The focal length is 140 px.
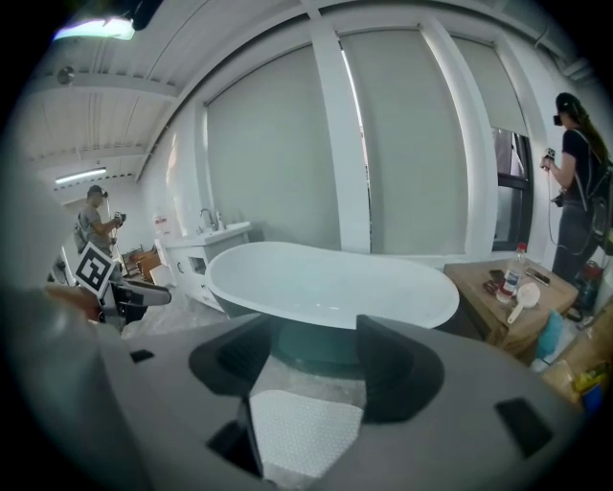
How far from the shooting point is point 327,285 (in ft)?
3.242

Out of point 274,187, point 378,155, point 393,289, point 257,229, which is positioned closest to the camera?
point 393,289

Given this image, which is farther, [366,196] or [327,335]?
[366,196]

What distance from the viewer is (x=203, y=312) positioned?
127.1 centimetres

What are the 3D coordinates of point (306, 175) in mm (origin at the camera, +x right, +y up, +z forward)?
(-45, 558, 1111)

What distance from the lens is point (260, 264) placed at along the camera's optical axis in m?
1.016

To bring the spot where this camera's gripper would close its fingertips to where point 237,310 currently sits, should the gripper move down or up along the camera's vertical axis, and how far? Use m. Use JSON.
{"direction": "down", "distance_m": 0.208}

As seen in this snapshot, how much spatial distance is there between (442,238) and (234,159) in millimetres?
2077

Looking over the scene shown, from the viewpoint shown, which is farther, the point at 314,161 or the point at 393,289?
the point at 314,161

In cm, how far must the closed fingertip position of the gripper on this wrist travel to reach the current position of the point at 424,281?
81.3

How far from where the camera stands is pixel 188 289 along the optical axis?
1.232 m

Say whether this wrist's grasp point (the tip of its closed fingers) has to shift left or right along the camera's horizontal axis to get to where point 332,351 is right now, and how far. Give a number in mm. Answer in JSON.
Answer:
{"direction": "right", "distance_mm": 88}

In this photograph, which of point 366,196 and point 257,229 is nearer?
point 366,196

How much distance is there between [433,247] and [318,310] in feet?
3.315

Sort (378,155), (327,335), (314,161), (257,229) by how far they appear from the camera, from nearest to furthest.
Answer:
1. (327,335)
2. (378,155)
3. (314,161)
4. (257,229)

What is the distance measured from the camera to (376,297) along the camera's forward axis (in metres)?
0.837

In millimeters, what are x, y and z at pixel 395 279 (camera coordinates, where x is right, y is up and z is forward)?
(505, -212, 792)

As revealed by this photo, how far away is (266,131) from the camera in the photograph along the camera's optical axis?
1.099 metres

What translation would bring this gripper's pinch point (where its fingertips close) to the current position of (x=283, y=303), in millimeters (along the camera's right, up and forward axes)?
(-192, -359, 850)

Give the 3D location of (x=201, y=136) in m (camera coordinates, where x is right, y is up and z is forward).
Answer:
(-1.392, 1.366, 1.310)

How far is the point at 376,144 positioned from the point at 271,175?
911 millimetres

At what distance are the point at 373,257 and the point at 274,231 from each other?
0.922m

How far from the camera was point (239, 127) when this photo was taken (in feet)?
3.832

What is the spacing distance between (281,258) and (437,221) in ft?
4.023

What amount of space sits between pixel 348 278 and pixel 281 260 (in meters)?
0.504

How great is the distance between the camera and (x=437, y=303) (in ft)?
1.558

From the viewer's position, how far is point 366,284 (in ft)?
2.912
